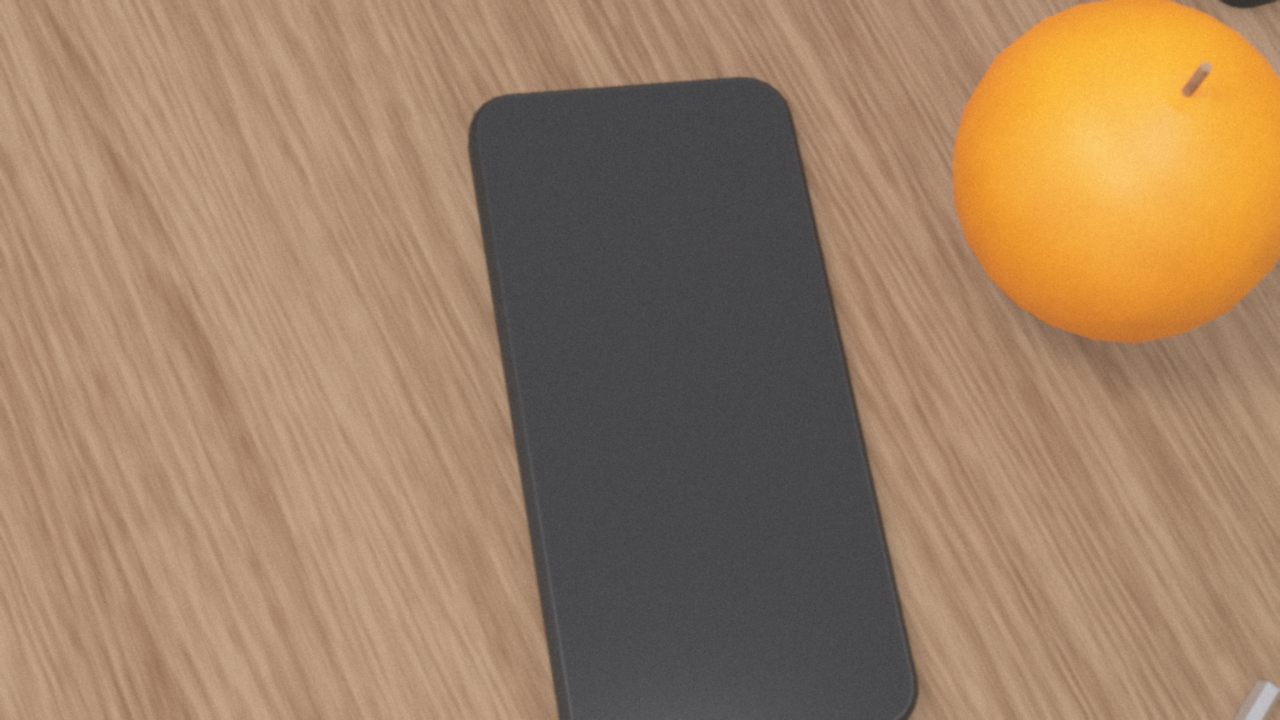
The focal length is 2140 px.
How far does pixel <590, 222> lie from the point of view of this shot?
Approx. 478 millimeters
Depth estimate for pixel <1028, 544>, please.
Approx. 473 millimeters
what depth is pixel <1067, 44> at
Approx. 451 millimeters
Give an estimate of the distance between pixel <811, 455> and pixel <590, 222>.
Approx. 72 millimeters
